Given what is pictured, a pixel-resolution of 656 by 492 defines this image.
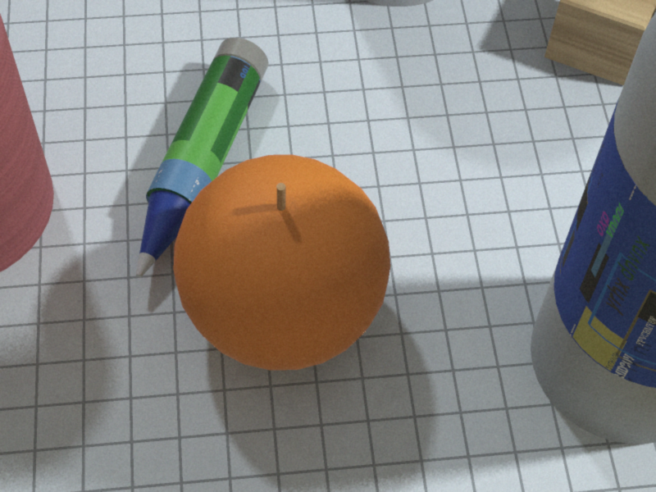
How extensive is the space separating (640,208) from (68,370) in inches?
7.40

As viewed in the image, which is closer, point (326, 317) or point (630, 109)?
point (630, 109)

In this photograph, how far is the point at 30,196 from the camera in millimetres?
374

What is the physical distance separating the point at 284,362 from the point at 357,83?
0.133m

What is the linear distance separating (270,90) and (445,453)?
0.152 meters

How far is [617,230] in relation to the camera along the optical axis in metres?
0.283

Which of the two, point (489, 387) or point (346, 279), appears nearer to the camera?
point (346, 279)

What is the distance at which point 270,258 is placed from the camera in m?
0.322

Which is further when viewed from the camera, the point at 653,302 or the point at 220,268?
the point at 220,268

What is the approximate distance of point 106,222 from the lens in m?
0.395

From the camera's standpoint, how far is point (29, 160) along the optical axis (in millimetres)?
365

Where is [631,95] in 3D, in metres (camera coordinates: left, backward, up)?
(-0.068, -0.261, 0.034)

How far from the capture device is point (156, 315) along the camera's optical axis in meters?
0.377

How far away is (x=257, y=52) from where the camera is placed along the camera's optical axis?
41.5 cm

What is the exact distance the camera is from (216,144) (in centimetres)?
39.3

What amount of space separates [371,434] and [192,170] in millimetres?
105

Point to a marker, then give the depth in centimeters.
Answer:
[201, 143], 39.1 centimeters

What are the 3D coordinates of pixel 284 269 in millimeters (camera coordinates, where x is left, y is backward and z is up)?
(12, -322, -6)
